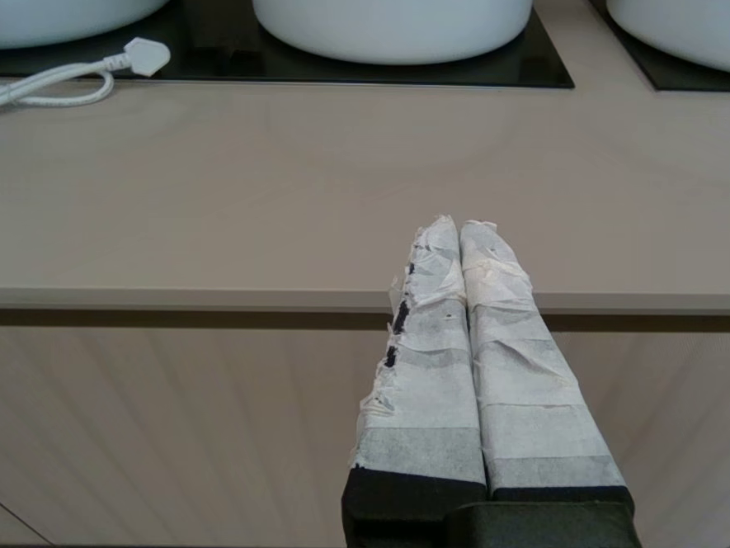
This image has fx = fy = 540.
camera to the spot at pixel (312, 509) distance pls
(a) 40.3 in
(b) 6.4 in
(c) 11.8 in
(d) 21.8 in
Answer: d
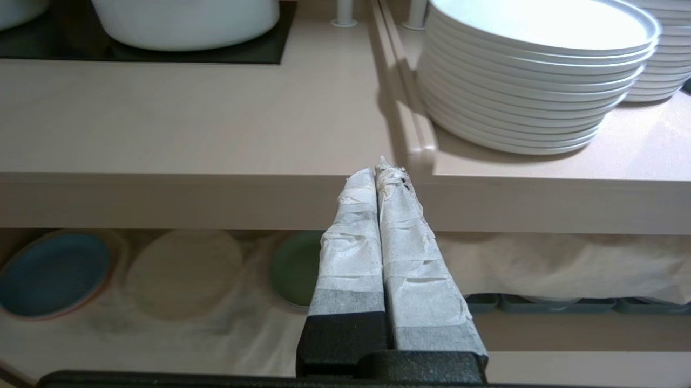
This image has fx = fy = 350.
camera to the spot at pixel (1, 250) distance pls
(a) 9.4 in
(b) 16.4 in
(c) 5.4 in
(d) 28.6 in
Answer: d
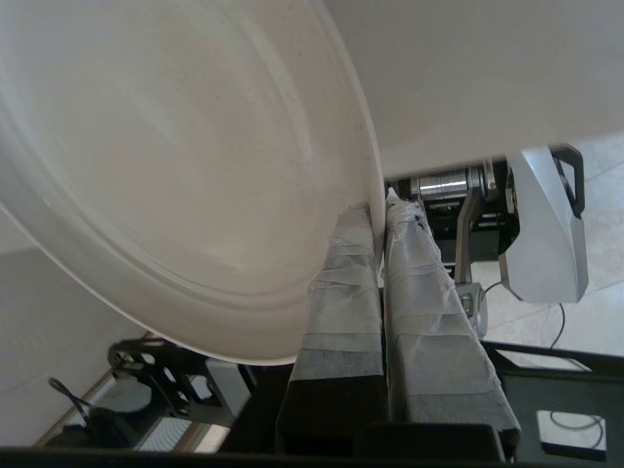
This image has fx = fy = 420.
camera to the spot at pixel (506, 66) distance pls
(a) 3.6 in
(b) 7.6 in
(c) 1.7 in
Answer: b
